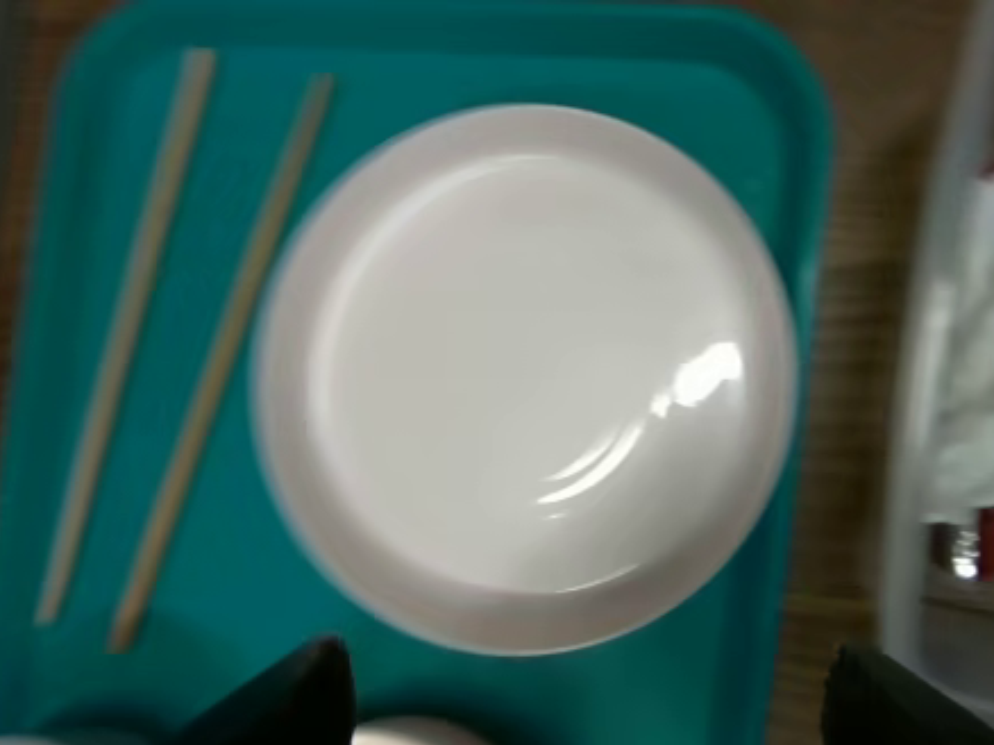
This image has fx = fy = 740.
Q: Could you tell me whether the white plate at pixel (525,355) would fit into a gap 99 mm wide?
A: no
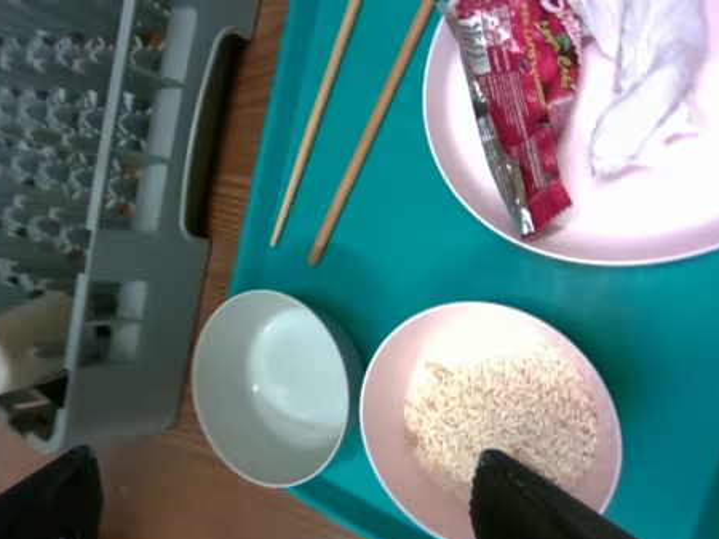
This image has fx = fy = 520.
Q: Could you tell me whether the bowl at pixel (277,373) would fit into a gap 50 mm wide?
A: no
